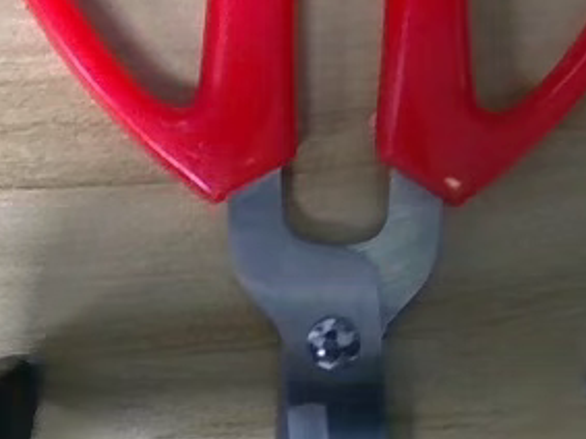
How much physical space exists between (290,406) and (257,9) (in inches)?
1.91

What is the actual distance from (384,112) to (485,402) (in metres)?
0.040

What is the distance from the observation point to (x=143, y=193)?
104 millimetres

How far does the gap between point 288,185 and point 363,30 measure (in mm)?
21

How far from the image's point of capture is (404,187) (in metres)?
0.103

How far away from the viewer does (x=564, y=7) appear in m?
0.110

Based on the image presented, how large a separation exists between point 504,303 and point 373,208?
0.070ft

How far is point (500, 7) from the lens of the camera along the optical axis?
10.9cm

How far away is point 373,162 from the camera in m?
0.105

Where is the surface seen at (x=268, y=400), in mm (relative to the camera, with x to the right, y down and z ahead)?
(-3, 24, 105)

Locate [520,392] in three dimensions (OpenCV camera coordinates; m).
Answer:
(0.030, 0.023, 0.107)

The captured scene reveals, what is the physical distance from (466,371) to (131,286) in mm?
45

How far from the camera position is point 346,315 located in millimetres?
103

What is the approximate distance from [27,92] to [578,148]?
0.231ft

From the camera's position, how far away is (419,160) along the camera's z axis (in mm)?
101

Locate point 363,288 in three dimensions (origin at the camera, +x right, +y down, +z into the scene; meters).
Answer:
(0.009, 0.009, 0.103)

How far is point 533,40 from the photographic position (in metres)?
0.109

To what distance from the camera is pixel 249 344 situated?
0.105m
